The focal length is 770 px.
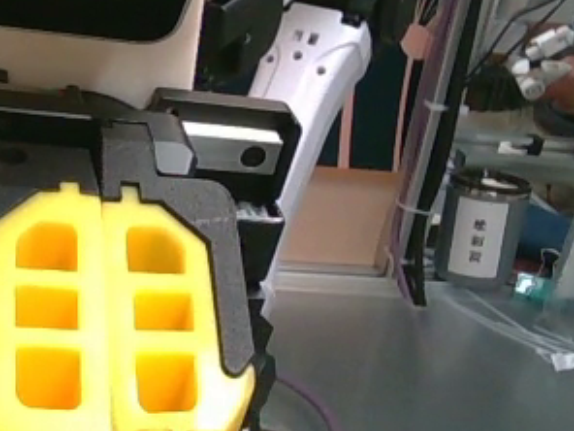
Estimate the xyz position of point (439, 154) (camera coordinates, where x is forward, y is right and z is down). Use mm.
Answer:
(768, 143, -59)

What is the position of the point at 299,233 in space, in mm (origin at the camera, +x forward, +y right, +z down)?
(820, 11, 19)

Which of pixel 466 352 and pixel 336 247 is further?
pixel 336 247

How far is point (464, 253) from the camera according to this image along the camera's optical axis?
816mm

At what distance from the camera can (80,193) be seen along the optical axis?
5.34 inches

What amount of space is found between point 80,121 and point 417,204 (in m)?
0.67

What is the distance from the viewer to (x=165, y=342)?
0.12 m

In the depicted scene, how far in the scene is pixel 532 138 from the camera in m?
1.32

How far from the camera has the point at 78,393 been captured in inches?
4.42

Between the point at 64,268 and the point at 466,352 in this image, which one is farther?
the point at 466,352

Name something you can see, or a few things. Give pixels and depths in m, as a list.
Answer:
- grey bench (458, 404): 0.657 m

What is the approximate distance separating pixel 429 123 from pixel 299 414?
31.1cm

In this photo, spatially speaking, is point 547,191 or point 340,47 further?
point 547,191

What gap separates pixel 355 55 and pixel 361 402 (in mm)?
291

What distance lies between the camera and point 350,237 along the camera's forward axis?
2.734 feet

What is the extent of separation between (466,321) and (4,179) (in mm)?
696

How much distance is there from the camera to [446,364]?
70.8cm

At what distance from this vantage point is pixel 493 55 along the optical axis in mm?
743
